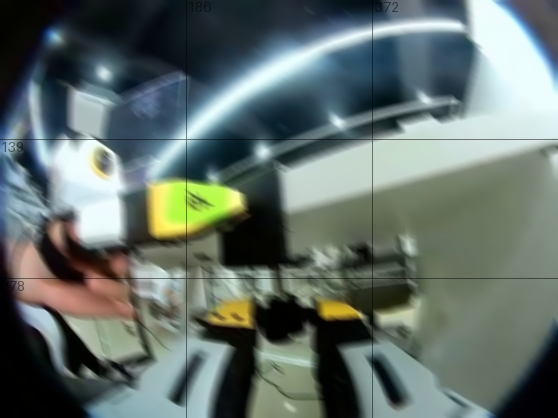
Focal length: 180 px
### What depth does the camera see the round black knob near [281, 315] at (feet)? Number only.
0.3

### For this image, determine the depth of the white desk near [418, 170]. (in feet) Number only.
0.2

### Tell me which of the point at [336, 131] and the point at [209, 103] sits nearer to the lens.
point at [209, 103]

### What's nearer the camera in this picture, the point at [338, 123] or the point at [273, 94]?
point at [273, 94]

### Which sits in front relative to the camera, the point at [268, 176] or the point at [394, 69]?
point at [268, 176]

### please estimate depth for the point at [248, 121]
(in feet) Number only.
9.7

